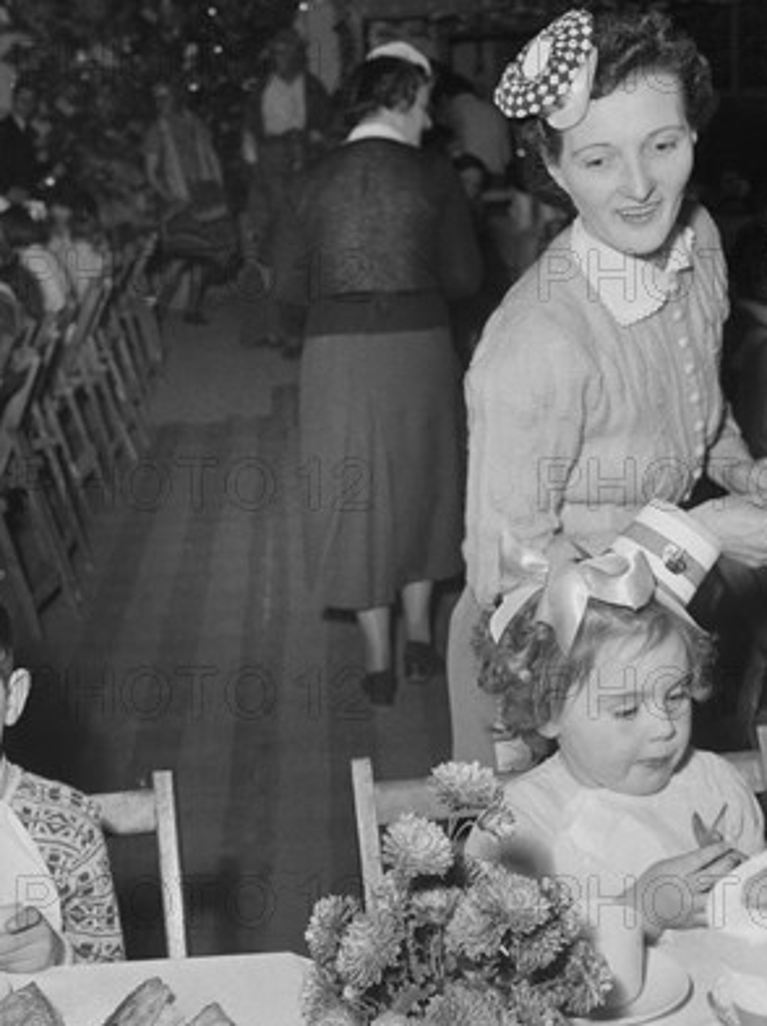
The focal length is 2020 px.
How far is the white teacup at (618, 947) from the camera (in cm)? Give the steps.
Endpoints: (600, 897), (627, 1010)
Real span ≈ 11.8 cm
Span in pixels = √((627 − 600)² + (1010 − 897)²) = 116 px
Depth = focal length × real span ÷ span in pixels = 2020 × 11.8 ÷ 116 = 205.5 cm
